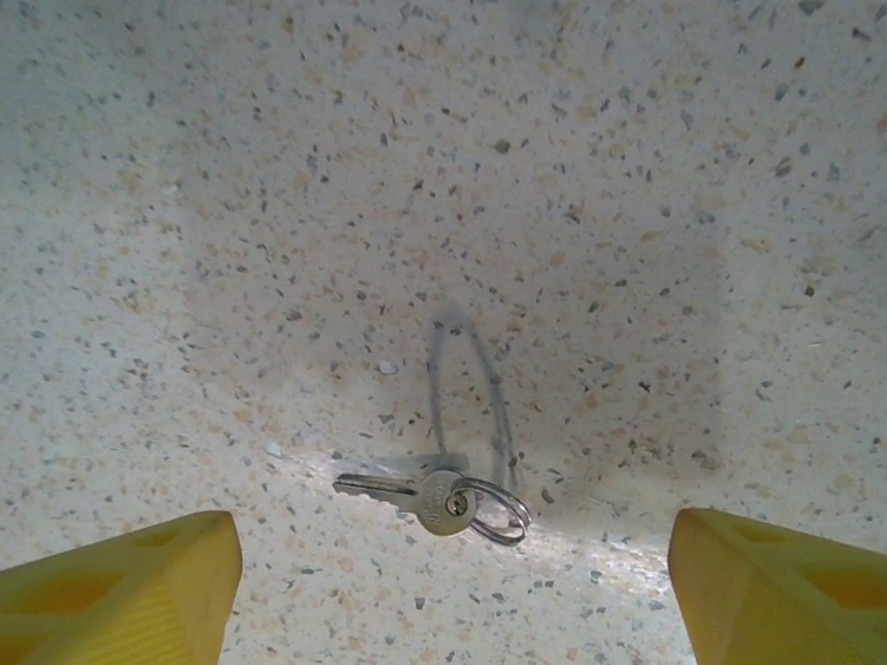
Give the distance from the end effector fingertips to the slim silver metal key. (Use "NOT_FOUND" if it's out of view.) 4.7 cm
